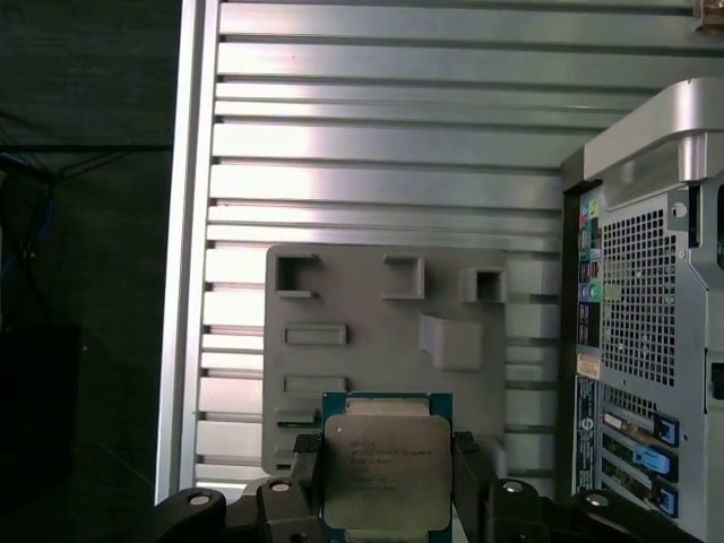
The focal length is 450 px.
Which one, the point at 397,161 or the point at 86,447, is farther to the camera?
the point at 86,447

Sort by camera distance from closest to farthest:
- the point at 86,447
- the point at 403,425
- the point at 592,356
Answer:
the point at 403,425
the point at 592,356
the point at 86,447

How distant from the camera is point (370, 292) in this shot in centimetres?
40.9

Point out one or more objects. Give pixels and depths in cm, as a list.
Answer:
- small square silver-topped cpu (387, 462): 15.0 cm
- grey plastic fixture plate (362, 307): 40.8 cm

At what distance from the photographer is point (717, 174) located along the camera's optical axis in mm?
259

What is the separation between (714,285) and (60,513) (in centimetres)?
157.3

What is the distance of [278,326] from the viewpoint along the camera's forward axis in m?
0.408

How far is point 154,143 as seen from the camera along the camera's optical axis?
1290 millimetres

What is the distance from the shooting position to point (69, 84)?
131.2 centimetres

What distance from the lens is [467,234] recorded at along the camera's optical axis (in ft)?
1.369

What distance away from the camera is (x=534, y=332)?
41.2 cm

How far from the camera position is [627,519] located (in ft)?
0.323

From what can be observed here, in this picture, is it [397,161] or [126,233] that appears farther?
[126,233]

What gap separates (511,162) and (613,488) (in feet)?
0.957

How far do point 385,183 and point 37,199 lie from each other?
3.995 ft

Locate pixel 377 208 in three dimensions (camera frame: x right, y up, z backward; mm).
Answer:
(16, 63, -421)

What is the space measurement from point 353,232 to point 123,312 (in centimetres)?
108.7

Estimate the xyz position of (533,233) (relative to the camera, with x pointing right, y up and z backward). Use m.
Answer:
(0.161, 0.040, -0.416)
